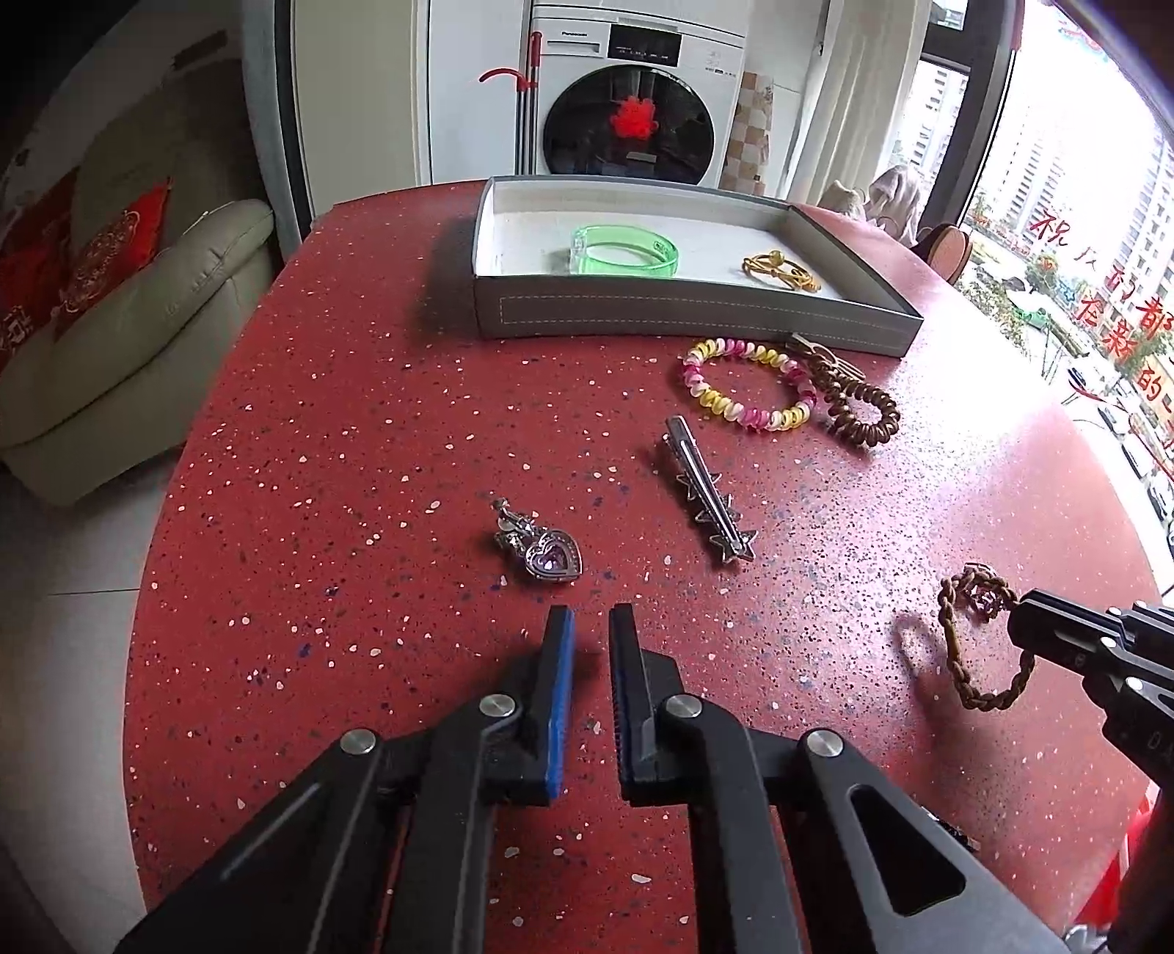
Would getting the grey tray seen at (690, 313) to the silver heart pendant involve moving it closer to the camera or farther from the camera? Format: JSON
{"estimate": "closer"}
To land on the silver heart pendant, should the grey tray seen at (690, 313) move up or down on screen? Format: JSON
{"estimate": "down"}
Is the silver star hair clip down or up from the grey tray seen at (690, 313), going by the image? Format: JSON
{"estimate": "down"}
